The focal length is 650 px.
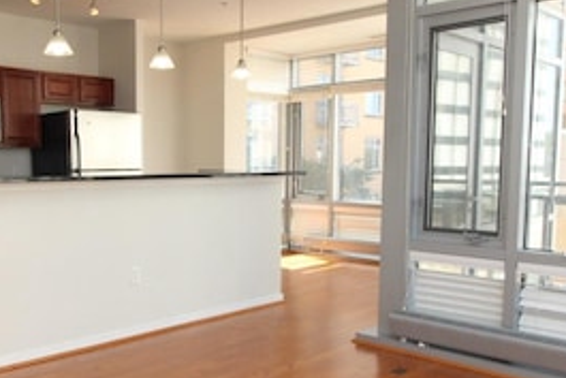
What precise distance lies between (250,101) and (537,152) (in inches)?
202

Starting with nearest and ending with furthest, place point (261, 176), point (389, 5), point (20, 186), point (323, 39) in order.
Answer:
point (20, 186) → point (389, 5) → point (261, 176) → point (323, 39)

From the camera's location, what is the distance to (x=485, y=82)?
173 inches

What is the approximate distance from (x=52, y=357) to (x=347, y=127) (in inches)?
223

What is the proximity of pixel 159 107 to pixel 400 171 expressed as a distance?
14.7 ft

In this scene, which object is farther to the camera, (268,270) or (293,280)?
(293,280)

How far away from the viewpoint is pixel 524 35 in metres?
4.14

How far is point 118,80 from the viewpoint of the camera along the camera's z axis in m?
7.29

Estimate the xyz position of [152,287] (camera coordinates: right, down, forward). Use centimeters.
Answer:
(-99, 74, 479)

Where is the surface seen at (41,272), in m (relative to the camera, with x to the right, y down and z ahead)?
(-1.56, 0.54, 4.04)

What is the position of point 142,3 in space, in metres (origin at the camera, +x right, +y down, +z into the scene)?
(-1.39, -1.79, 6.36)

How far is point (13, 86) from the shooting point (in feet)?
20.9

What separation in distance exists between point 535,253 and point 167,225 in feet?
8.16

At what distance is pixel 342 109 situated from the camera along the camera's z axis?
29.1 feet

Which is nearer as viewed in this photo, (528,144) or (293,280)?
(528,144)

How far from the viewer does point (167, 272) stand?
4904mm

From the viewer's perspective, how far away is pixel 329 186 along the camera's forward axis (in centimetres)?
896

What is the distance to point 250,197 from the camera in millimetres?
5580

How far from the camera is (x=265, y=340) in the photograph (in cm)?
467

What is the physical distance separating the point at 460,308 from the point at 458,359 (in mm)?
332

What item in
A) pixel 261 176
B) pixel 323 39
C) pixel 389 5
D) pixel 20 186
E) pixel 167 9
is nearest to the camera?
pixel 20 186

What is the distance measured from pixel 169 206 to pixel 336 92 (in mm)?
4433

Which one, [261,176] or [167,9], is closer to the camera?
[261,176]
